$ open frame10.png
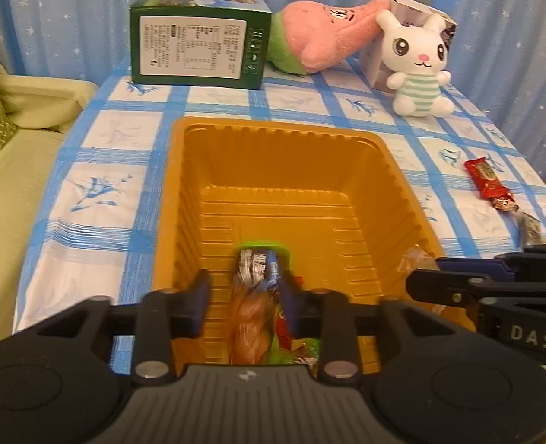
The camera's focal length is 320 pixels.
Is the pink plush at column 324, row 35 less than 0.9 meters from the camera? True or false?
True
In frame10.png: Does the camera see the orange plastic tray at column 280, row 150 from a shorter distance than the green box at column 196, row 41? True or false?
True
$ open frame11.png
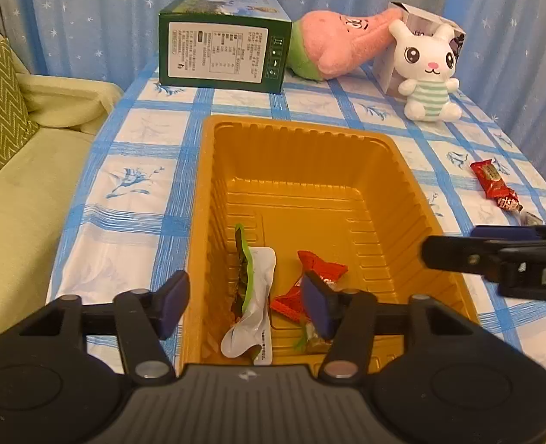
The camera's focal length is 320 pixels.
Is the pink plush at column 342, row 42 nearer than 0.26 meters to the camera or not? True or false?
False
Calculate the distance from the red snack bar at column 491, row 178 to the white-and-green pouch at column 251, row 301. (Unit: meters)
0.417
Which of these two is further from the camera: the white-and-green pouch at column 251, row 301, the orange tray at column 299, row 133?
orange tray
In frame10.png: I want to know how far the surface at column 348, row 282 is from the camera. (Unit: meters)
0.280
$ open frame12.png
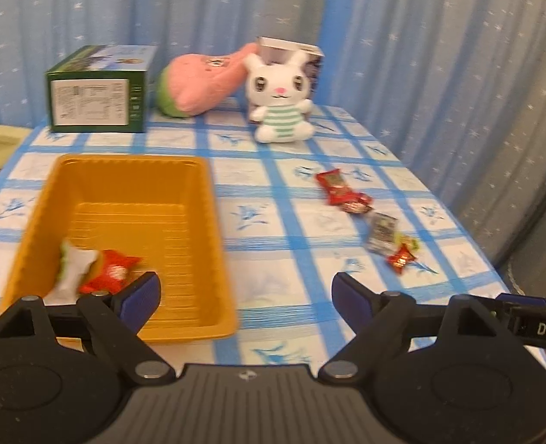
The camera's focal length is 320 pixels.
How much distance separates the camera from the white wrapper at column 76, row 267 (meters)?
0.303
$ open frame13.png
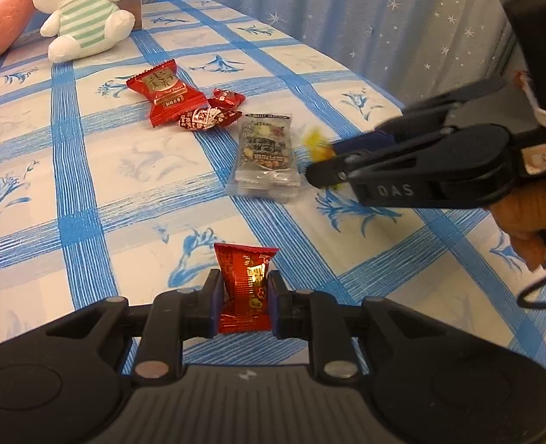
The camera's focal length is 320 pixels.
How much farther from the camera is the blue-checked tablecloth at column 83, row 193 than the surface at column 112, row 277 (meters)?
0.031
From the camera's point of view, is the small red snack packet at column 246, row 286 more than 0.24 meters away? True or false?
False
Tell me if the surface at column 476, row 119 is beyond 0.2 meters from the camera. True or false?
False
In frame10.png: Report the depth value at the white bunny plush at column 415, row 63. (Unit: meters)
0.447
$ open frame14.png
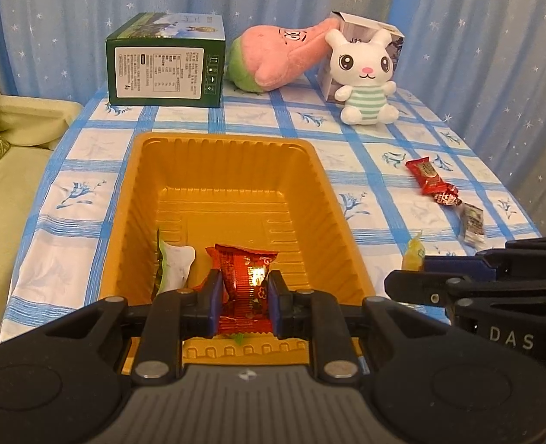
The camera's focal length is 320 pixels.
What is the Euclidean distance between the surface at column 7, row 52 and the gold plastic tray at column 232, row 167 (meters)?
1.156
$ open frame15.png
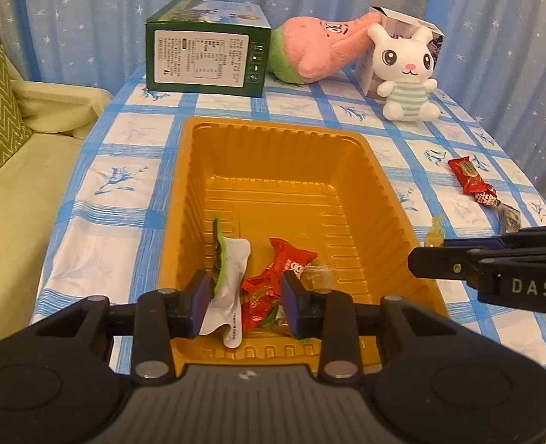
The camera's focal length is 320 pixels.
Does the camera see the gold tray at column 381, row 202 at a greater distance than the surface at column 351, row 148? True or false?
False
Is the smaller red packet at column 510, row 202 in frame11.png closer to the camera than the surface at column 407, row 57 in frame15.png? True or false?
True
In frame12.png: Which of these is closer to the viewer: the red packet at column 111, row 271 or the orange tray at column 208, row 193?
red packet
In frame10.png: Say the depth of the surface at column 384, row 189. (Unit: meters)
0.300
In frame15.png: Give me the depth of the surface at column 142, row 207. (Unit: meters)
0.324
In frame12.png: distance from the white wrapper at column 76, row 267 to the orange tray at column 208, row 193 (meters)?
0.180
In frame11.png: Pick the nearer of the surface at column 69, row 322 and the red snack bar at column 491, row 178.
surface at column 69, row 322
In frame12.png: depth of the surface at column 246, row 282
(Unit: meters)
0.377
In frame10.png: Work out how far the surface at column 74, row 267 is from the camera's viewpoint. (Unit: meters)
0.232
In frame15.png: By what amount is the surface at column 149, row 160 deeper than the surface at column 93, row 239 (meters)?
0.092
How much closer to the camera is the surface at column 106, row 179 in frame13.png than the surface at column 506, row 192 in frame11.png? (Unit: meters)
0.207
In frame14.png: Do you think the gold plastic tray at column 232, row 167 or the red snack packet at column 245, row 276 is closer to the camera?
red snack packet
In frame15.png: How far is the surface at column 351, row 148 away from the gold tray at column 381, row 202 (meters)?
0.092
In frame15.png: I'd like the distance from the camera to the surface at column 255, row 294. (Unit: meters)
0.261
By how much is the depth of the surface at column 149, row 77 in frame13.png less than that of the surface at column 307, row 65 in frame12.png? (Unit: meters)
0.377
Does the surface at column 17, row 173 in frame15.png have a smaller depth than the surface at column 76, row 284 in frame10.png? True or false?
False
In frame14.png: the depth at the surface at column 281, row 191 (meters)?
0.418
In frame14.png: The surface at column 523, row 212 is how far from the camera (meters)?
0.508
